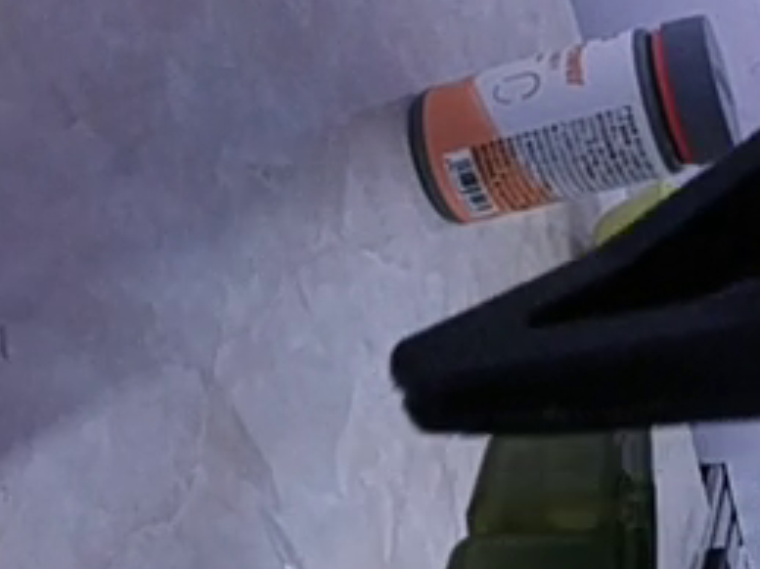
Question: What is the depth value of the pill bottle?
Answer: 33.0 centimeters.

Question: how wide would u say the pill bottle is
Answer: 4.8 centimeters.

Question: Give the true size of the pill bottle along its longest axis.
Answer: 10.9 centimeters.

